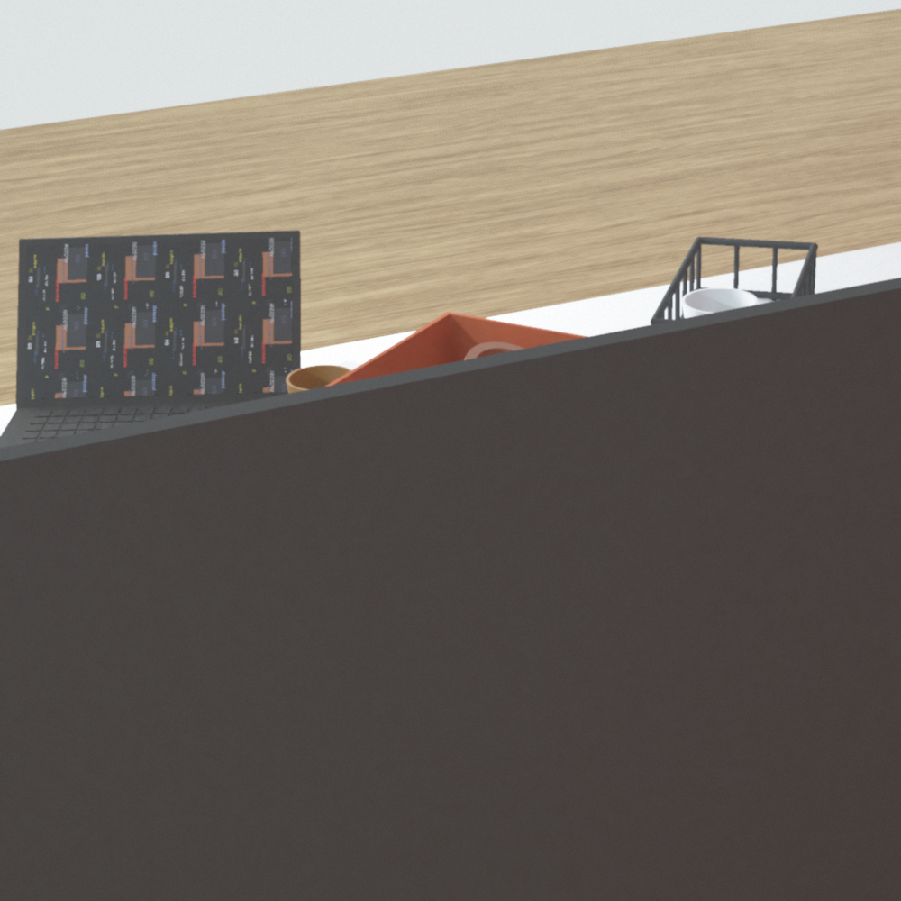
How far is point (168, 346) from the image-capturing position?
81.83 inches

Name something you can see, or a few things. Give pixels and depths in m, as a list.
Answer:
- laptop [150,327]: 2.083 m

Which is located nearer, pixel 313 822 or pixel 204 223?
pixel 313 822

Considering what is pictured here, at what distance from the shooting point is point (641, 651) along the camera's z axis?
4.714 feet

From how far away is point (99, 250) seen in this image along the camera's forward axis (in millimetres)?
2101

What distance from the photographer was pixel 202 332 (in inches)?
81.86

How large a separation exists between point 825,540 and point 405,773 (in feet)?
1.231

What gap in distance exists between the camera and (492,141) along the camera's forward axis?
5.743 metres

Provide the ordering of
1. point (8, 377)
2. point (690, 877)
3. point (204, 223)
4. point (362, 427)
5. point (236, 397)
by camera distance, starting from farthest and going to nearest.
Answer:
point (204, 223) → point (8, 377) → point (236, 397) → point (690, 877) → point (362, 427)

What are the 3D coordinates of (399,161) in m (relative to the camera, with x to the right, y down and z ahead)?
(-0.152, -0.860, 5.583)

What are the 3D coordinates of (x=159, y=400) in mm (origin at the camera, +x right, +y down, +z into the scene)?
(-321, -55, 2069)

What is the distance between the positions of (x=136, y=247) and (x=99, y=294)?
6.7 cm

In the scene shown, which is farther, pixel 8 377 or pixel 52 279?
pixel 8 377

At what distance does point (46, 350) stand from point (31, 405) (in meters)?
0.064

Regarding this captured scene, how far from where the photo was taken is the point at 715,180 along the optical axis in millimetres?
5277

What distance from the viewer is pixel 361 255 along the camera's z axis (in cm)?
480.2

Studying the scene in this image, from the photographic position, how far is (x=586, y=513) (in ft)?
4.489

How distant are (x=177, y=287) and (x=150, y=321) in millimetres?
48
